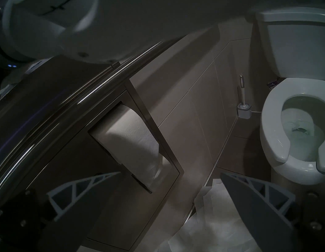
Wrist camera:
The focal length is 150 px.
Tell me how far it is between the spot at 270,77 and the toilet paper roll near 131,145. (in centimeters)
106.2 cm.
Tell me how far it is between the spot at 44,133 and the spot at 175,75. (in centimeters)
47.6 cm.
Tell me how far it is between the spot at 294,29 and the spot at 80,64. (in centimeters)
83.6 cm.
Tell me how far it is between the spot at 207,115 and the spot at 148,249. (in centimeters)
75.2 cm.
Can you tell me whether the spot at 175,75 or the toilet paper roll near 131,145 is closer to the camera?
The toilet paper roll near 131,145.
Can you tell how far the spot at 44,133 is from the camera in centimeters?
25.1 cm.
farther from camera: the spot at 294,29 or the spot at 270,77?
The spot at 270,77.
